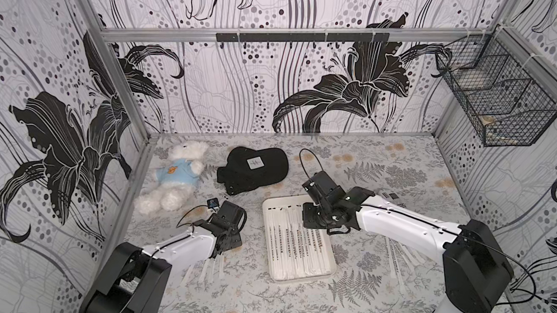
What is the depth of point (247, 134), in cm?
127.1
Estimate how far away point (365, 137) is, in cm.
124.0
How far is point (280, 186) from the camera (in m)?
1.08
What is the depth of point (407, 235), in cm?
53.2
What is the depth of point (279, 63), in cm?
105.0
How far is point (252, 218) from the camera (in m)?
1.00
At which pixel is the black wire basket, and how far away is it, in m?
(506, 91), 0.906 m
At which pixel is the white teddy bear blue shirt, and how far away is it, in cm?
(177, 178), 101.8 cm
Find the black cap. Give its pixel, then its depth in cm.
(245, 168), 108.7 cm
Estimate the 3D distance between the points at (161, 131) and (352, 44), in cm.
80.8
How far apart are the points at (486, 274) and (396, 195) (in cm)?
56.2
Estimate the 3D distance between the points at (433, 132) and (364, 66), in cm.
45.4
